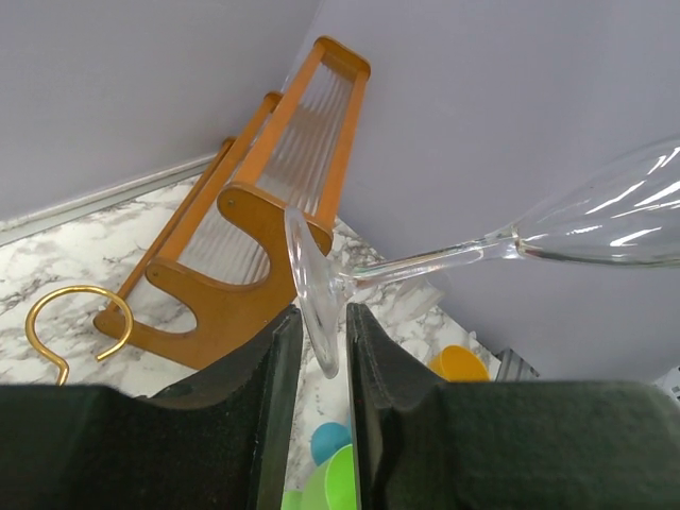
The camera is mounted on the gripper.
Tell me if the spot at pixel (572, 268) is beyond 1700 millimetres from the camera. Nope.
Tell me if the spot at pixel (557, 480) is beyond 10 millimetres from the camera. Yep.
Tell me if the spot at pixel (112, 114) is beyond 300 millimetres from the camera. Yep.
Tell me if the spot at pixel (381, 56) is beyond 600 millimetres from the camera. Yep.
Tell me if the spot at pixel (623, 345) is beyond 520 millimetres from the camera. Yep.
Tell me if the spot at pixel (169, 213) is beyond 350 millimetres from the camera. Yep.
